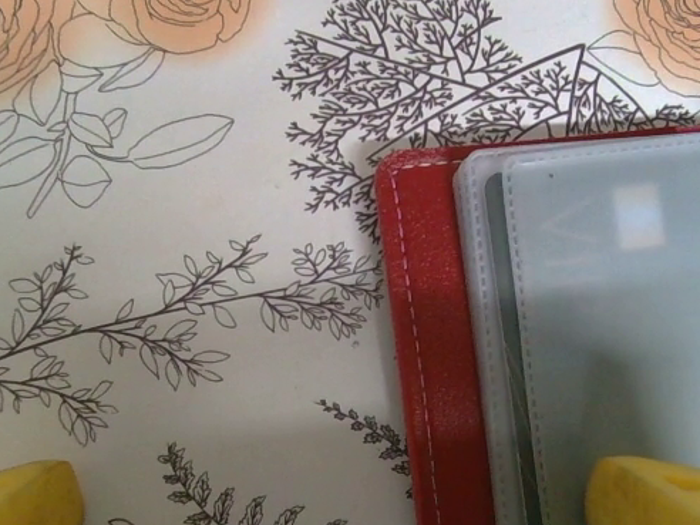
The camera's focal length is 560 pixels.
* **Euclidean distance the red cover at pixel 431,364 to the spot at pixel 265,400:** 0.031 metres
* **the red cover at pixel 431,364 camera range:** 0.096 metres
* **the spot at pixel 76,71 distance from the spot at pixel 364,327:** 0.073 metres
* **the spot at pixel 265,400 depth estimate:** 0.099 metres
